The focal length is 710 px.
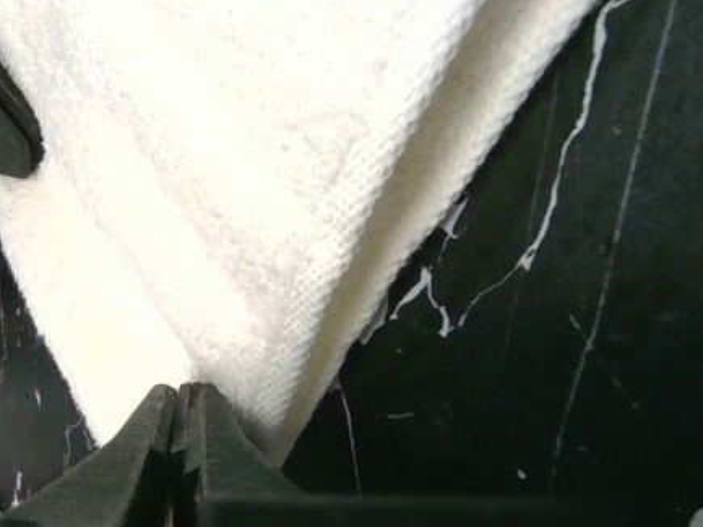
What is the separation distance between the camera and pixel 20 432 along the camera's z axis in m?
0.270

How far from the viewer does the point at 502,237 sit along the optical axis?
0.326 ft

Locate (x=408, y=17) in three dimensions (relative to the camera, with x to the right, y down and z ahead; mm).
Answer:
(7, -32, 95)

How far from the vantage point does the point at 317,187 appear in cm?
11.0

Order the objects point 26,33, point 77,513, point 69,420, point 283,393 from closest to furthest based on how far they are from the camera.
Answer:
point 77,513, point 283,393, point 26,33, point 69,420

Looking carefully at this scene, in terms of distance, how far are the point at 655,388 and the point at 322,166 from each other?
53mm

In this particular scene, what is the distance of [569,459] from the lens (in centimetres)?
9.5

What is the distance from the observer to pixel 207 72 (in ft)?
0.422

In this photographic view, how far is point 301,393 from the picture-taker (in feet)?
0.402

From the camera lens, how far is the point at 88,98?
0.536ft

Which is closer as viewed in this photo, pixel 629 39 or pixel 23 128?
pixel 629 39

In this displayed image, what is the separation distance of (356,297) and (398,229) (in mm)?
13

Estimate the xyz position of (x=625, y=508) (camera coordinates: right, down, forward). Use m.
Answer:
(0.033, 0.030, 0.090)

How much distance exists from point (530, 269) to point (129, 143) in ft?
0.311

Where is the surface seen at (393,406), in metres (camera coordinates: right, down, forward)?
(0.006, 0.023, 0.116)

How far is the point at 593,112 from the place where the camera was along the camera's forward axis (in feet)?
0.293

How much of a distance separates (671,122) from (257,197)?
63 millimetres

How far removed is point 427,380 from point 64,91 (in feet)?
0.398

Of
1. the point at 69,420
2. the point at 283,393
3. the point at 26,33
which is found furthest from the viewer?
the point at 69,420

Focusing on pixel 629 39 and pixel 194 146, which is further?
pixel 194 146

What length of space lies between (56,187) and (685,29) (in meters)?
0.163

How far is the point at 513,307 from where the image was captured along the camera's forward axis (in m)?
0.099

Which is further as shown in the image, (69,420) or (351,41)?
(69,420)
